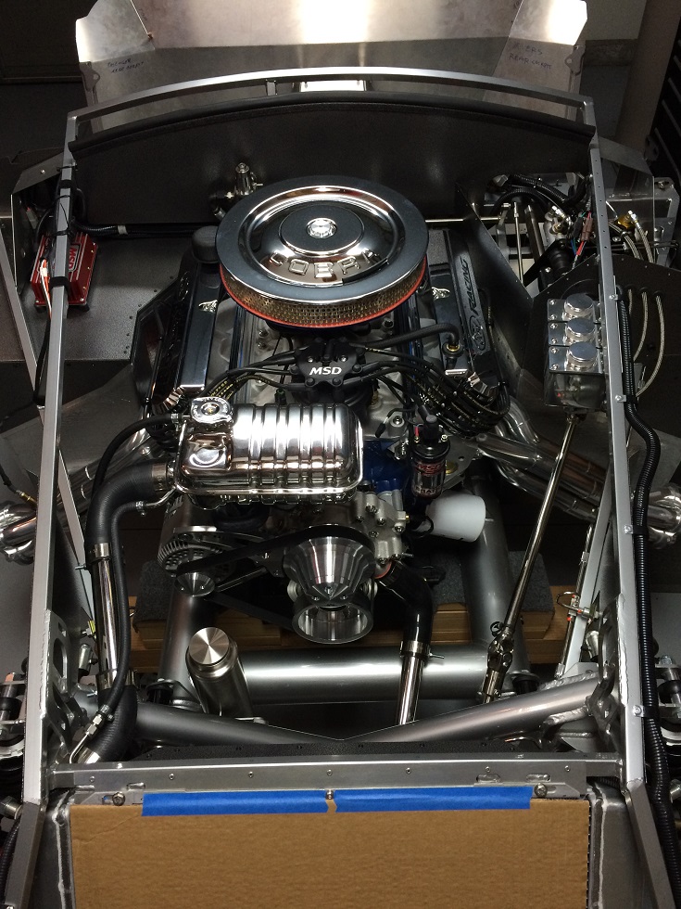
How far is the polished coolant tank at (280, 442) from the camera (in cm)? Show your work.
Edges: (179, 445), (363, 456)
Actual span ≈ 28.4 cm
Span in the image = √((363 − 179)² + (456 − 445)²) = 184 px
Focal length ≈ 760 px
Distance = focal length × actual span / span in the image = 760 × 28.4 / 184 = 117.3 cm
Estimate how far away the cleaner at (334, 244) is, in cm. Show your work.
Edges: (215, 247), (427, 247)
Actual span ≈ 36.0 cm
Span in the image = 427 − 215 = 212 px
Distance = focal length × actual span / span in the image = 760 × 36.0 / 212 = 129.1 cm
